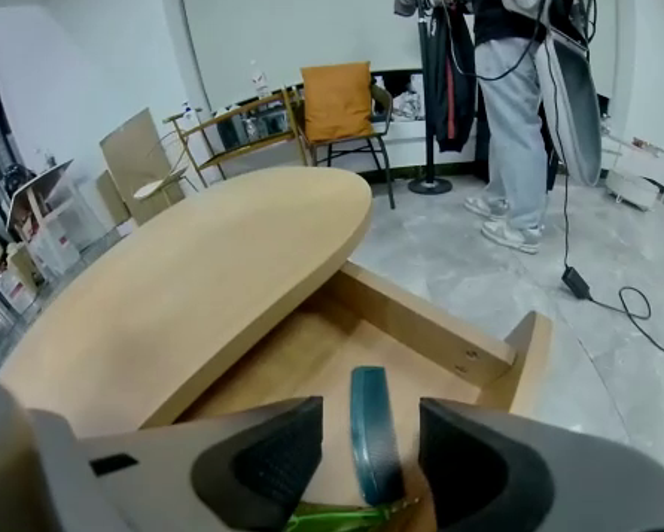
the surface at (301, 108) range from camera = 119.9 cm
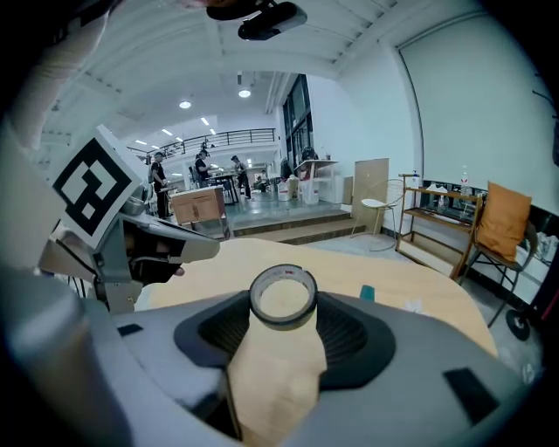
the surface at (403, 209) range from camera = 97.0 cm
